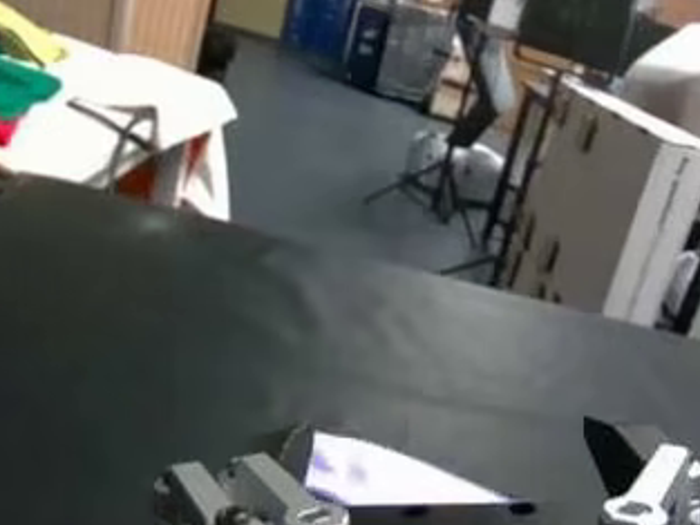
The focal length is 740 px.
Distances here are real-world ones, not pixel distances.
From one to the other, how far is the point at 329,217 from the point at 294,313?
106.87 inches

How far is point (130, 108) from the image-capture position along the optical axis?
0.874m

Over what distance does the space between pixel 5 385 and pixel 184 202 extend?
0.880 meters

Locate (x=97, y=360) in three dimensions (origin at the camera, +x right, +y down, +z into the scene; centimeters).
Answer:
(-13.4, 5.3, 41.0)

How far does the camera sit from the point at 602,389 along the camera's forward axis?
507 millimetres

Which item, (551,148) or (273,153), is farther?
(273,153)

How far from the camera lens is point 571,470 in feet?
1.347

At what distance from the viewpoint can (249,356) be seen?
0.447 metres

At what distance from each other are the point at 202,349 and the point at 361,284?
0.548ft

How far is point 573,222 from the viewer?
1.660 metres

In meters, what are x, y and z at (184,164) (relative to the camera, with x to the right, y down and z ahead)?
(-0.255, -0.154, 1.184)

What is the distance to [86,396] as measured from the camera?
0.382 metres

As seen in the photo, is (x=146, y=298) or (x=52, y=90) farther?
(x=52, y=90)

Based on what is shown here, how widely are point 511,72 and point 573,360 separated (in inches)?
136.61

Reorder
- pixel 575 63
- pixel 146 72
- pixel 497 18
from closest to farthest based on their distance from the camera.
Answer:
pixel 146 72
pixel 575 63
pixel 497 18

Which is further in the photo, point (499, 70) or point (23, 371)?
point (499, 70)

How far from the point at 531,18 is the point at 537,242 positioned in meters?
0.778

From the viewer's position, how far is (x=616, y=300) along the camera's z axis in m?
1.383

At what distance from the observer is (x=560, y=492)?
39.0 centimetres

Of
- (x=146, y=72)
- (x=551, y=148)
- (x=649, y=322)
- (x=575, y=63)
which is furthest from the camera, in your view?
(x=575, y=63)

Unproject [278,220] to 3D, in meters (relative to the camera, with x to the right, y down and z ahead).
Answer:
(-0.281, -0.172, 3.032)

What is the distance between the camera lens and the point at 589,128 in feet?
5.463

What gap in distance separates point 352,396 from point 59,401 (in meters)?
0.155
